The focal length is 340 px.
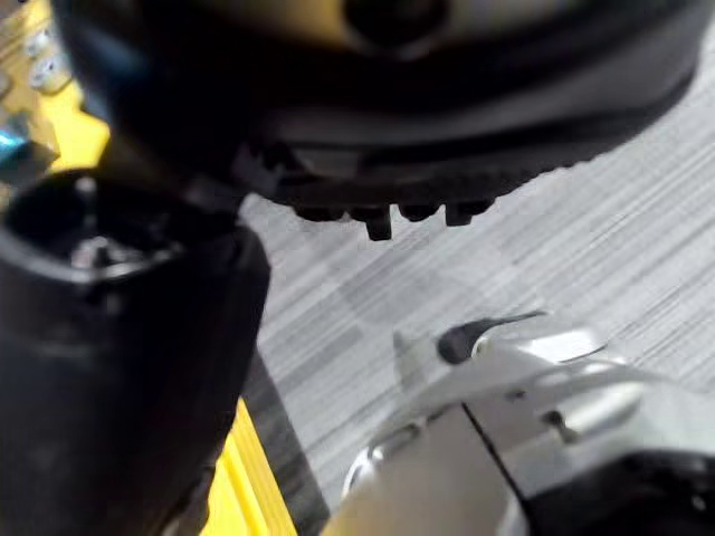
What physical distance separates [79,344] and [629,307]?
70.4cm

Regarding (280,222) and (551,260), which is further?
(280,222)

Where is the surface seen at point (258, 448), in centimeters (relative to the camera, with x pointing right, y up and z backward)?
(-14.7, -23.9, -46.6)

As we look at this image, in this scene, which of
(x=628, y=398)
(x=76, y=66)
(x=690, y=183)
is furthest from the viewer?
(x=690, y=183)

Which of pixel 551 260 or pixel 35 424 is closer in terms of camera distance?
pixel 35 424

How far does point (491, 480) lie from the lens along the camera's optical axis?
11.7 cm

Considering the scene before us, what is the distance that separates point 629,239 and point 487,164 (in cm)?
69.4

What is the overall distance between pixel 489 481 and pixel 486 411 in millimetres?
39

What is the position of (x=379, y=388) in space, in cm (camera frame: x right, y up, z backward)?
(2.6, -21.4, -63.8)

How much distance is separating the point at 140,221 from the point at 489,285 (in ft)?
2.051

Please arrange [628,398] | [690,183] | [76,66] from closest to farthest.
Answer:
[76,66]
[628,398]
[690,183]

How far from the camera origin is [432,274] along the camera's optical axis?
662 mm

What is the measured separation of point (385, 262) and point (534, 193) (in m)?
0.311

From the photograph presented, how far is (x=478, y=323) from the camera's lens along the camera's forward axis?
0.619 metres

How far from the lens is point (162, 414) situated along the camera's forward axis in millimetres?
65

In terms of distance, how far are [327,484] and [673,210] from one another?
77.6 cm

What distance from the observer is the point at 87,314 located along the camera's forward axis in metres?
0.078

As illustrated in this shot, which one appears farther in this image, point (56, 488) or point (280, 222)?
point (280, 222)

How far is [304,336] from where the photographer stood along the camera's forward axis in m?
0.698

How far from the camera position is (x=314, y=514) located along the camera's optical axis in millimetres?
614

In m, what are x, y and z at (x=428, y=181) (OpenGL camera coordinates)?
(0.010, 0.014, -0.052)

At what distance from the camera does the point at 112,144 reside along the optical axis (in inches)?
2.67

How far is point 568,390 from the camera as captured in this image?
0.144 metres
